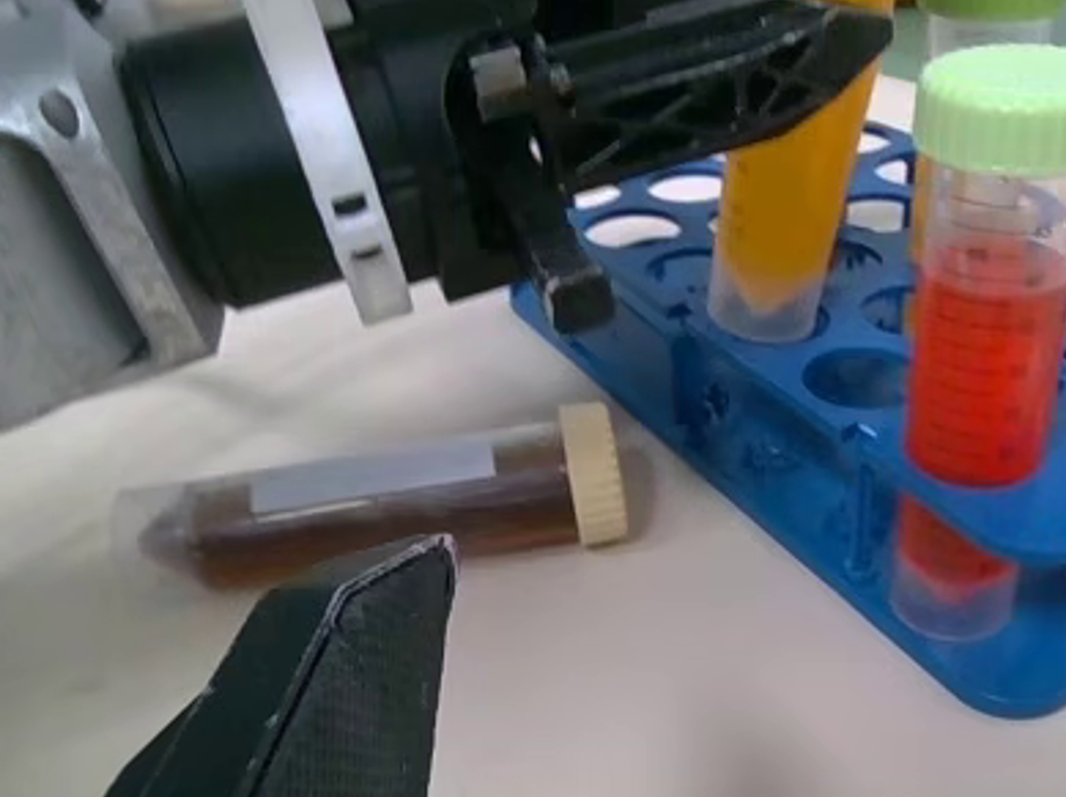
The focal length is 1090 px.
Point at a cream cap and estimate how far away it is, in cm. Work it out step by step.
Position in the image: (596, 475)
Opposite edges: (582, 406), (608, 543)
Apparent size = sqrt((608 - 582)^2 + (543 - 406)^2) = 139 px
Actual size: about 3.4 cm
Depth = focal length * actual size / apparent size = 1090 * 3.4 / 139 = 26.7 cm
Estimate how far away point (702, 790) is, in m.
0.212
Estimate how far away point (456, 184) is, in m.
0.189
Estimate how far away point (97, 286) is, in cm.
17.6
